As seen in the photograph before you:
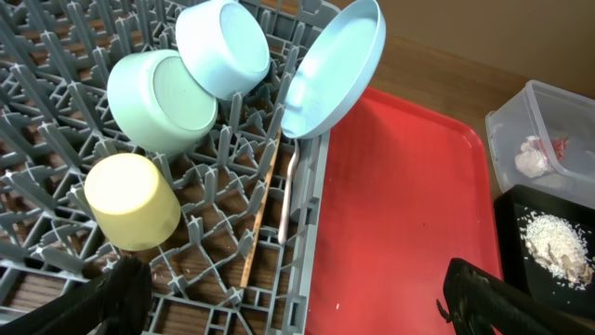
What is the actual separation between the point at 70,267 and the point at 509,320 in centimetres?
33.8

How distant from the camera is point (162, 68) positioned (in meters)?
0.303

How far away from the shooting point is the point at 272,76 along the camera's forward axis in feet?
1.549

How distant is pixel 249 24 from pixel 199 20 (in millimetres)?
64

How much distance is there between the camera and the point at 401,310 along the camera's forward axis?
38.0 cm

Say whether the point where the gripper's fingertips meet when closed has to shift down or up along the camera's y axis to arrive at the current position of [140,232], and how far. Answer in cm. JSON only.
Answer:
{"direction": "down", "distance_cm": 2.3}

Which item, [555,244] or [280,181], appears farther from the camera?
[555,244]

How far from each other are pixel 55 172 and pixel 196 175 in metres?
0.149

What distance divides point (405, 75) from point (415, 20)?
12.1 centimetres

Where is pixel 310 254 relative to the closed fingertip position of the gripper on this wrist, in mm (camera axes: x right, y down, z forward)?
(12, 46, 183)

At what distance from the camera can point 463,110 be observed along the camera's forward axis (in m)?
0.591

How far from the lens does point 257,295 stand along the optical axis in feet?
1.079

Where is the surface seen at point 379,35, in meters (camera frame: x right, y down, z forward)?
(0.079, -0.129, 0.293)

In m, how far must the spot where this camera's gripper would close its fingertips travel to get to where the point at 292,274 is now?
0.220

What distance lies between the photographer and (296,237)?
333 mm

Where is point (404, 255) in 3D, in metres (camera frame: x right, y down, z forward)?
(0.147, 0.120, 0.414)

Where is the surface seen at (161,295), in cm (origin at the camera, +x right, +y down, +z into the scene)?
(-13.9, 12.9, 30.4)

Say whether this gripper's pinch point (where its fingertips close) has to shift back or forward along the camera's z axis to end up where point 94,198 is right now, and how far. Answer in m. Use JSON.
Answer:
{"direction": "forward", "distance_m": 0.140}

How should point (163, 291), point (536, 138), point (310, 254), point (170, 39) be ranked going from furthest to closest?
point (536, 138)
point (170, 39)
point (163, 291)
point (310, 254)

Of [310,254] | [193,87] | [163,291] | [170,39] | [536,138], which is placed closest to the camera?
[310,254]

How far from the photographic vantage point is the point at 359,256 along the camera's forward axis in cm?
39.6

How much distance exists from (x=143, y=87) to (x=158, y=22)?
0.231 meters

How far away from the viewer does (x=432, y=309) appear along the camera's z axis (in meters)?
0.391

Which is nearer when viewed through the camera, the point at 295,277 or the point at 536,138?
the point at 295,277

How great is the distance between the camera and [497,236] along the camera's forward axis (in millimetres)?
468

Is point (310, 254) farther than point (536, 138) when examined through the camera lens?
No

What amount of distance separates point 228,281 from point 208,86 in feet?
0.720
